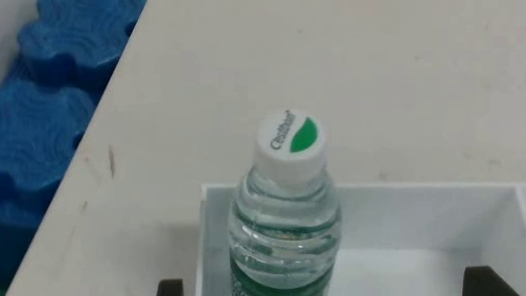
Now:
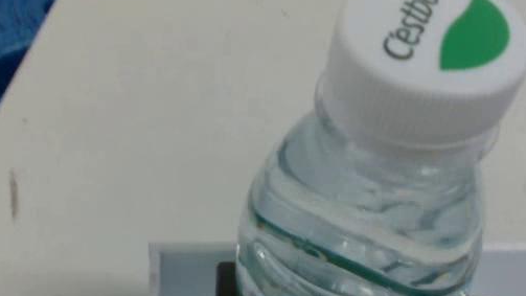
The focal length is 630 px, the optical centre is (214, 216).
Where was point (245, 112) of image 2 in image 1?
[268, 105]
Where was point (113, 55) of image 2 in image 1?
[176, 66]
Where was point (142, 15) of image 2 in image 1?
[196, 35]
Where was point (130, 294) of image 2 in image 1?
[188, 225]
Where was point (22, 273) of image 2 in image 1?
[119, 211]
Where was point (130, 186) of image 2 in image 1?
[187, 156]
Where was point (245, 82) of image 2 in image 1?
[269, 83]
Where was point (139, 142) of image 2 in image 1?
[194, 127]
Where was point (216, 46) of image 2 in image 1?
[249, 57]
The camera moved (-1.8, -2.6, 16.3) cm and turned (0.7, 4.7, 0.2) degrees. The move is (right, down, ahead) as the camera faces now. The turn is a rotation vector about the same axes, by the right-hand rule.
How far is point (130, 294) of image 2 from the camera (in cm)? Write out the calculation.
Same point in image 1: (188, 225)
Lens distortion: small
With the camera's turn undone = (188, 225) rotated by (-0.7, -4.7, -0.2) degrees = (136, 233)
Parallax in y = 233 - 294 = -61 px
Pixels from centre = 233 - 216 = 17 px
Depth = (focal length × move down - pixels from centre × move ahead) / parallax = (630 × (-2.6) - 17 × 16.3) / (-61) = (-1638 - 277.1) / (-61) = -1915.1 / (-61) = 31.4 cm
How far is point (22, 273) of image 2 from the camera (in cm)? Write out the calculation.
Same point in image 1: (119, 211)
Lens distortion: small
With the camera's turn undone = (119, 211) rotated by (-0.7, -4.7, -0.2) degrees = (65, 219)
Parallax in y = 219 - 273 = -54 px
Pixels from centre = 219 - 216 = 3 px
Depth = (focal length × move down - pixels from centre × move ahead) / parallax = (630 × (-2.6) - 3 × 16.3) / (-54) = (-1638 - 48.9) / (-54) = -1686.9 / (-54) = 31.2 cm
